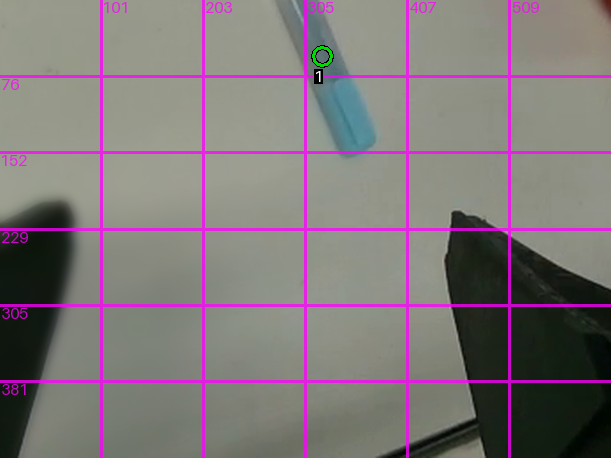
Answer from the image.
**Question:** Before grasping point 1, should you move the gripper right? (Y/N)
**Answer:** Y.

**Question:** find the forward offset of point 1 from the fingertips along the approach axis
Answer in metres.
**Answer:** 0.215

